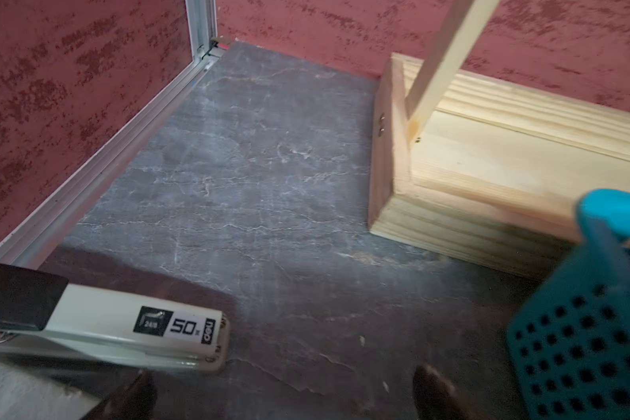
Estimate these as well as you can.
- left/right distance from the fingertips to the stapler near (137, 326)
Give it in m.
= left: 0.076
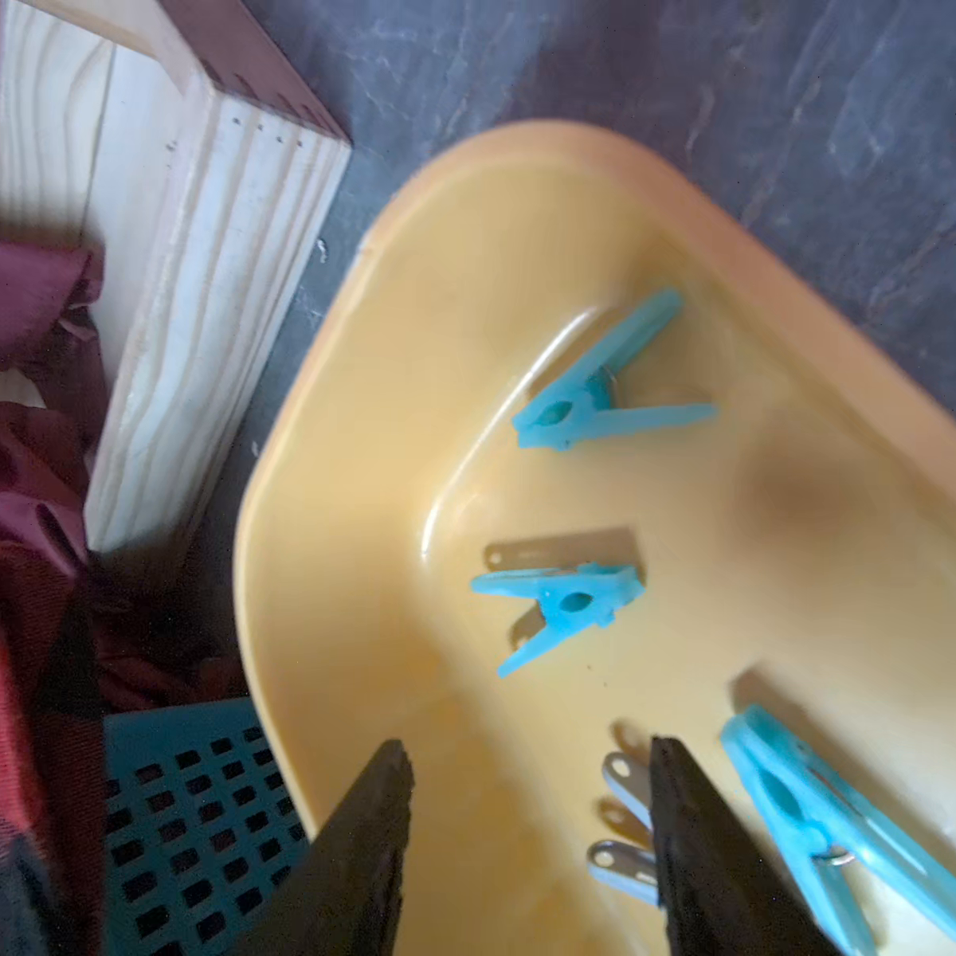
- left/right distance from the fingertips to the yellow tray near (595, 140)
Give it in m.
= right: 0.010
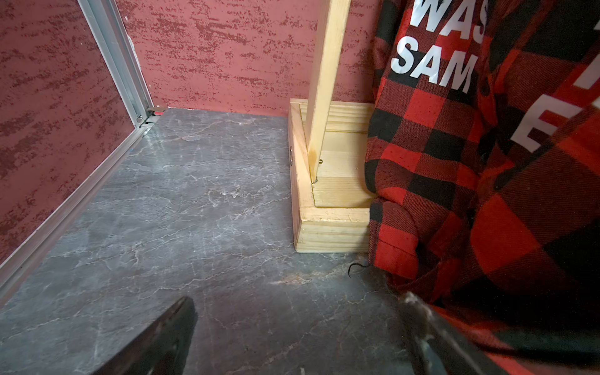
- left/right distance from the fingertips to the plaid hem near (487, 194)
Give it in m.
= right: 0.138
